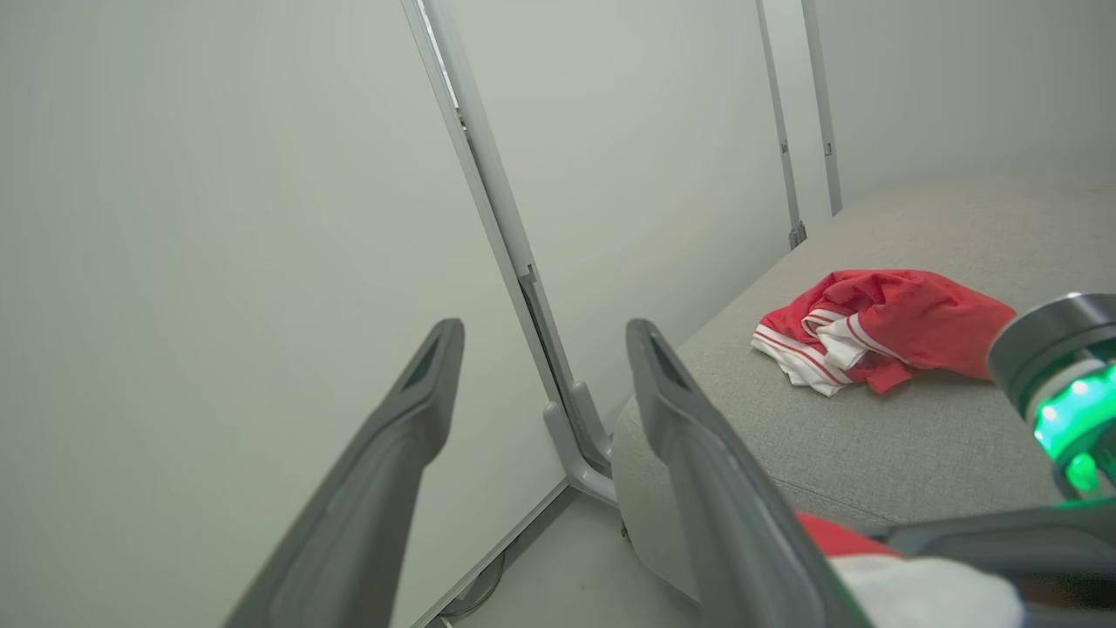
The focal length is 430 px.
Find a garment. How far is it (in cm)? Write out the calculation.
Position in the image: (881, 324)
Opposite edges: (880, 270), (886, 390)
Apparent span = √((886 − 880)² + (390 − 270)²) = 120 px
Physical span ≈ 11.1 cm
Depth = focal length × physical span / apparent span = 430 × 11.1 / 120 = 39.8 cm
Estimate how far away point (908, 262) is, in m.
0.592
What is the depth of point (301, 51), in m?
0.531
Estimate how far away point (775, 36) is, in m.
1.260
